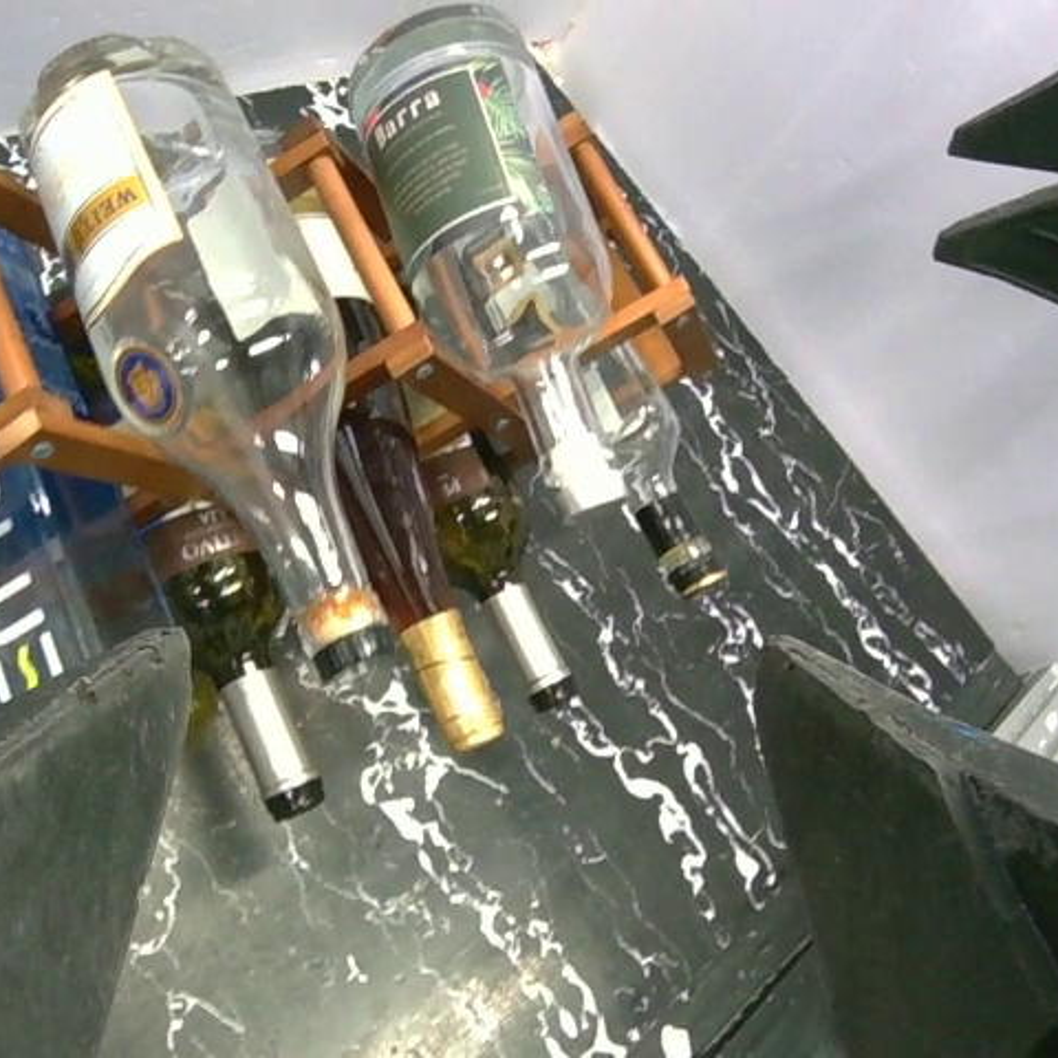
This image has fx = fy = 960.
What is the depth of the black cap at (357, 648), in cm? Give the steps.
Physical span ≈ 2.9 cm
Endpoints: (315, 668), (393, 633)
Span in the image = √((393 - 315)² + (668 - 633)²) = 85 px
Distance from the camera = focal length · physical span / span in the image = 960 · 2.9 / 85 = 32.8 cm
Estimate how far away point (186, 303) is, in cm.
32.7
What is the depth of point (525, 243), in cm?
41.1
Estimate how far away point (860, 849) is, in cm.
10.8
